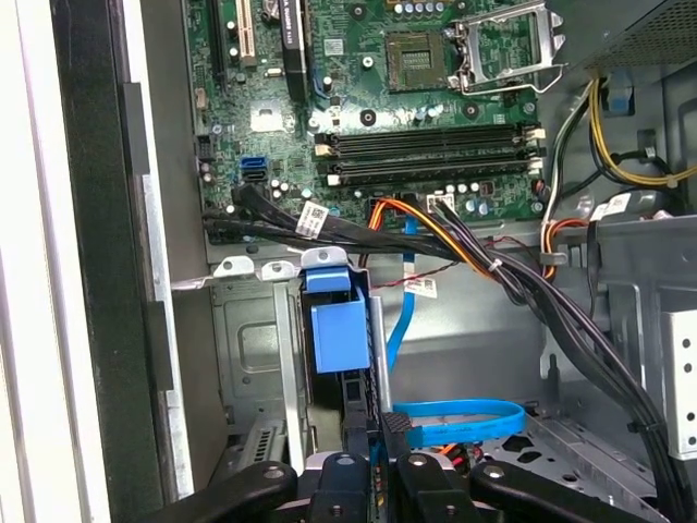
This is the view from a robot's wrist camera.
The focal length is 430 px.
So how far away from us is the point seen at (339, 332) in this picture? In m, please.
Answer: 0.167 metres
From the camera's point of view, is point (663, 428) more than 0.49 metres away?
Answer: No
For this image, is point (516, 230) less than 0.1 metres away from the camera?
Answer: No
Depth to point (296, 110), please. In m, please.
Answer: 0.303 metres
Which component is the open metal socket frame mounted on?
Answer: The green circuit board
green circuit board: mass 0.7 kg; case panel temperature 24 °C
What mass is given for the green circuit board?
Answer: The green circuit board's mass is given as 0.7 kg.
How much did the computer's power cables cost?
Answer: The photo can't tell us what the cables cost.
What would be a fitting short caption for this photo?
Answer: Inside an open desktop computer
